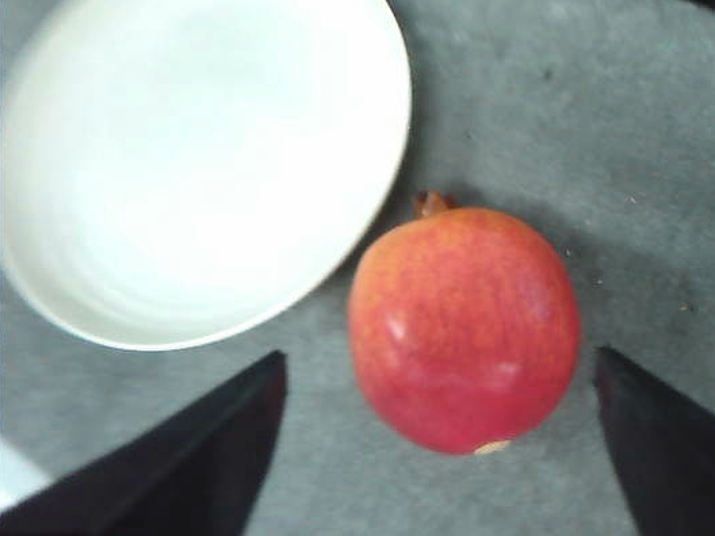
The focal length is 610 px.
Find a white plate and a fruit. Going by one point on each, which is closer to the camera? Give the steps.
White plate: pixel (207, 108), depth ≈ 29.4 cm
Fruit: pixel (463, 316), depth ≈ 17.0 cm
Depths: 17.0 < 29.4
Closer to the camera: fruit
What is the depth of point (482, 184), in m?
0.26
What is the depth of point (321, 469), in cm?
24.0
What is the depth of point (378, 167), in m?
0.25
